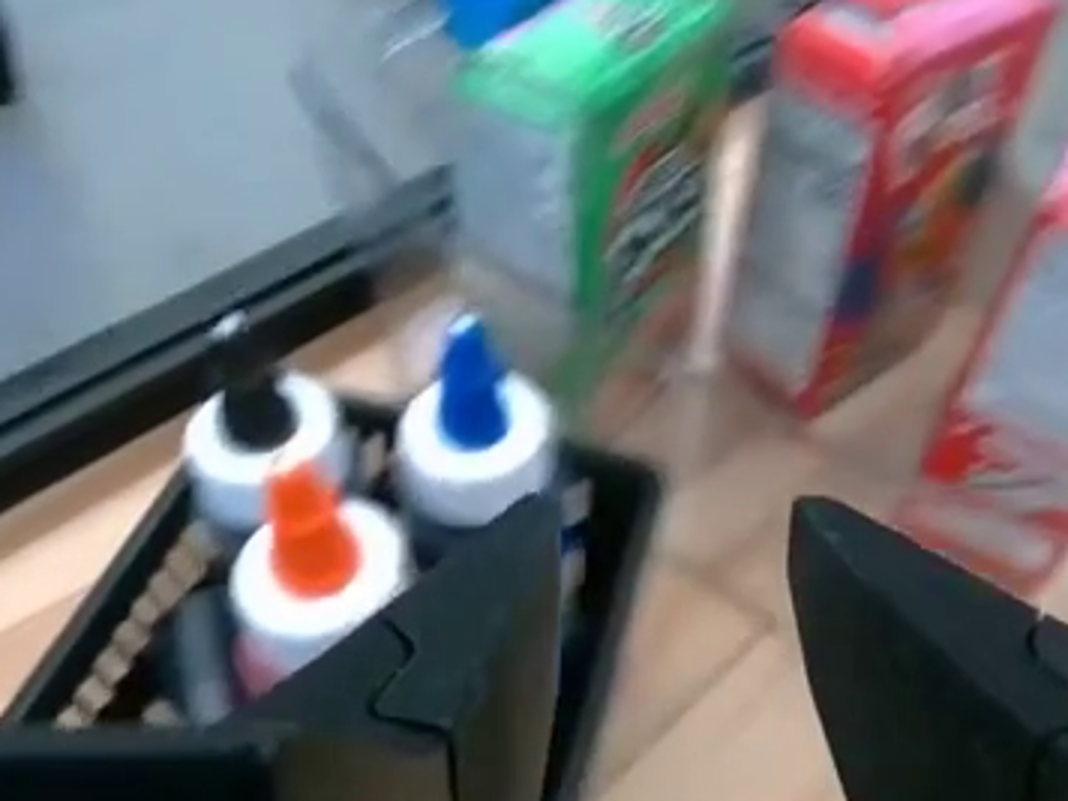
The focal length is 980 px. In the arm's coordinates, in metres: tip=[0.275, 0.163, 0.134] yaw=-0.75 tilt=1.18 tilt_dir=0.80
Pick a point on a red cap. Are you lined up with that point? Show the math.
Red cap: at (316, 547)
Where the gripper would land if it went straight down: below the image
Gap right in the image ≈ -0.053 m
Gap up in the image ≈ 0.027 m
Image right, in the arm's axes = (cos(yaw), sin(yaw)) = (cos(-0.75), sin(-0.75)) = (0.732, -0.682)
Image up, in the arm's axes = (-sin(yaw), cos(yaw)) = (0.682, 0.732)
Move = gap right · image right + gap up · image up = -0.053 · (0.732, -0.682) + 0.027 · (0.682, 0.732) = (-0.020, 0.056) m
Target = tip + move = (0.275, 0.163) + (-0.020, 0.056) = (0.255, 0.219) m
Length of the move = √((-0.020)² + 0.056²) = 0.059 m
Lined up (within 0.02 m)? 0.059 ≥ 0.02, so no
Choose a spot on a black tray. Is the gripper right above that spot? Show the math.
Black tray: at (94, 682)
Where the gripper would land if it went straight down: below the image
Gap right in the image ≈ -0.110 m
Gap up in the image ≈ 0.038 m
Image right, in the arm's axes = (cos(yaw), sin(yaw)) = (cos(-0.75), sin(-0.75)) = (0.732, -0.682)
Image up, in the arm's axes = (-sin(yaw), cos(yaw)) = (0.682, 0.732)
Move = gap right · image right + gap up · image up = -0.110 · (0.732, -0.682) + 0.038 · (0.682, 0.732) = (-0.055, 0.103) m
Target = tip + move = (0.275, 0.163) + (-0.055, 0.103) = (0.220, 0.266) m
Length of the move = √((-0.055)² + 0.103²) = 0.117 m
Lined up (within 0.02 m)? 0.117 ≥ 0.02, so no
